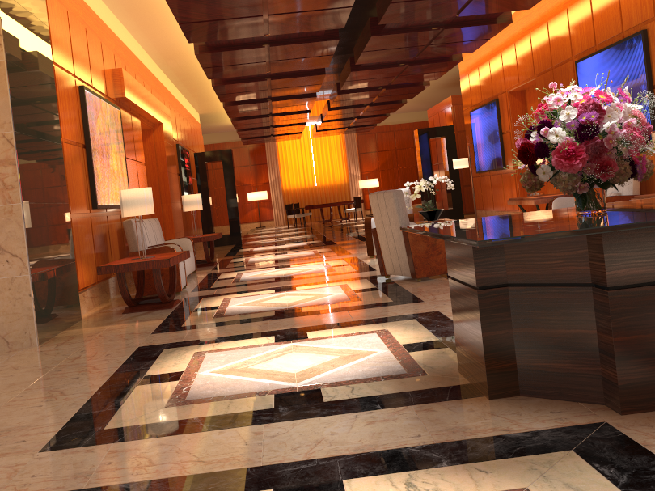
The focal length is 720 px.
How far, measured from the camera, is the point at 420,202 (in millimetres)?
30692

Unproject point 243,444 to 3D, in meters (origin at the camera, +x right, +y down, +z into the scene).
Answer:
(-0.34, 0.81, 2.96)

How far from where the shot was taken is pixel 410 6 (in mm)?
9093

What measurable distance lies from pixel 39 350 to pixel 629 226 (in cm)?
468

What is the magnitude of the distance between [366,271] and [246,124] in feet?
40.5

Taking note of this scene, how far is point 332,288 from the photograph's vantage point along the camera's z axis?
762 centimetres

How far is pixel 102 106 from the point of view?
910 centimetres

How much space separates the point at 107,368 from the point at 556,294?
3.01 m

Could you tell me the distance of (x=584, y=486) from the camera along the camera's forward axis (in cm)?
225

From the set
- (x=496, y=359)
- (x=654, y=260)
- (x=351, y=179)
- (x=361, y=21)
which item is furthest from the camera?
(x=351, y=179)

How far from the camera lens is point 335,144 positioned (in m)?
30.2

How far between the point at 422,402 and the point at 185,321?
3.59 meters

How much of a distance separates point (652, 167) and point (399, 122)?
27574 millimetres

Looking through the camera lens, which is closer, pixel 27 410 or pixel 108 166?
pixel 27 410

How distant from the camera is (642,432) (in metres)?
2.64

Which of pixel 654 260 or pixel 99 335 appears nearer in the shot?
pixel 654 260

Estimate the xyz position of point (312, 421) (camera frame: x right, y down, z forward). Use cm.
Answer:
(-7, 76, 317)

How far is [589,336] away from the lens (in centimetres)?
298

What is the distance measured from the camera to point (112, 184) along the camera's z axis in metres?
9.26

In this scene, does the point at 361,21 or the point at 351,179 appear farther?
the point at 351,179

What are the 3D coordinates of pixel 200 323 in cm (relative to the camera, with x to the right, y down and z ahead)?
(-110, 67, 623)

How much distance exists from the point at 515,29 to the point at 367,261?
602cm

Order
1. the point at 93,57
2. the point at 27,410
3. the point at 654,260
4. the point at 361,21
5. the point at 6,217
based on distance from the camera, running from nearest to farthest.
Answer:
the point at 654,260
the point at 27,410
the point at 6,217
the point at 93,57
the point at 361,21
